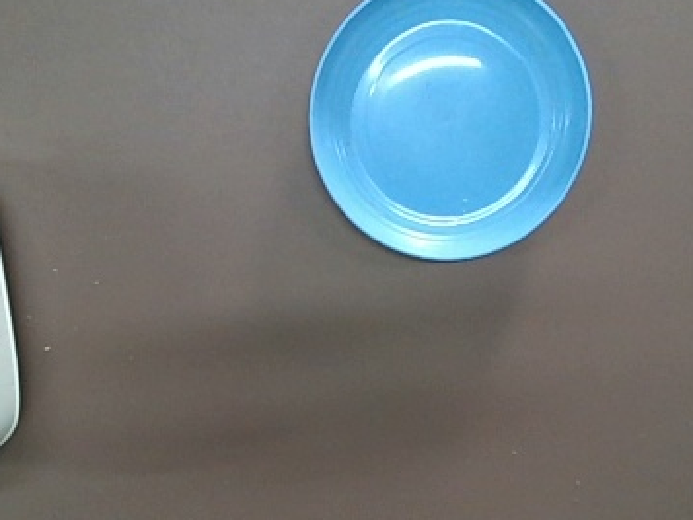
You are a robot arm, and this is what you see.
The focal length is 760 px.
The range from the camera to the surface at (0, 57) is 55 cm.
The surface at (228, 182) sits 57 cm from the camera.
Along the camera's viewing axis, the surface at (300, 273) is 58 cm out.
